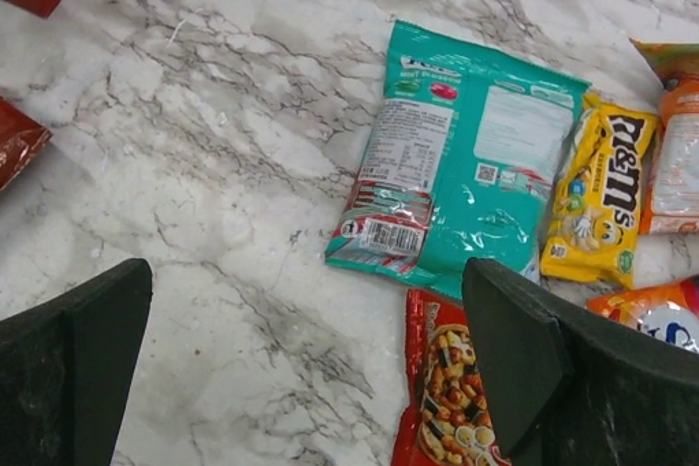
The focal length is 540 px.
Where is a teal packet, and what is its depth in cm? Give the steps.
Position in the image: (475, 123)
Edge pixels: (425, 287), (497, 51)
Apparent size = √((497 − 425)² + (287 − 51)²) = 247 px
Actual size ≈ 16.5 cm
Depth = focal length × actual size / apparent size = 540 × 16.5 / 247 = 36.1 cm
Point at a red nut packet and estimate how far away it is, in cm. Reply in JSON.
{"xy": [445, 442], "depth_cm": 28.5}
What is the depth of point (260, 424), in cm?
32.3
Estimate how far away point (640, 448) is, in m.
0.067
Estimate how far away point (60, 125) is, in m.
0.377
